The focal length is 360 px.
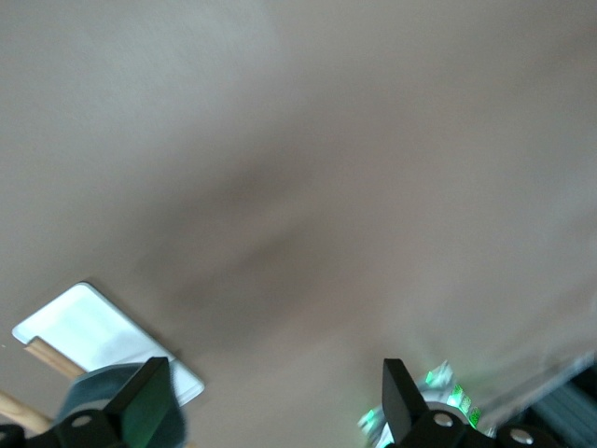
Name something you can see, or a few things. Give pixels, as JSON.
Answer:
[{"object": "towel", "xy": [94, 403]}, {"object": "rod", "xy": [46, 357]}]

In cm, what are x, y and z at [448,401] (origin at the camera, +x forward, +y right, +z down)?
(67.7, 27.7, 32.8)

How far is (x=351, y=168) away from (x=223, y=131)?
17.3cm

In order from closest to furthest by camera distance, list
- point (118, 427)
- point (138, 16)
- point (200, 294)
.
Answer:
point (118, 427) < point (138, 16) < point (200, 294)

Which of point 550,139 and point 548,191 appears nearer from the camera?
point 550,139

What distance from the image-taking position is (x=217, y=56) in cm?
39.6

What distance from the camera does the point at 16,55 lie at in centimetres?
35.0

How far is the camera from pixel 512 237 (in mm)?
609

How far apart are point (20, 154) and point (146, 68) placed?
0.530 ft

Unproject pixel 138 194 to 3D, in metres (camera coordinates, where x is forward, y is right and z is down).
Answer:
(0.426, -0.193, -0.040)

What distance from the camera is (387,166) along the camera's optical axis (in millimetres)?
499

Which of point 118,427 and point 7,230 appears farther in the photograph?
point 7,230

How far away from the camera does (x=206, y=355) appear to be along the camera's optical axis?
53.2cm

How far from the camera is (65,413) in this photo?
23.8 cm

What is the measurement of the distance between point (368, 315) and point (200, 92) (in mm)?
413

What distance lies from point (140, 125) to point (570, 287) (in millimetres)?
797

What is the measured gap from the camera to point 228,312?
51.5cm

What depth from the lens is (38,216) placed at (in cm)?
40.5
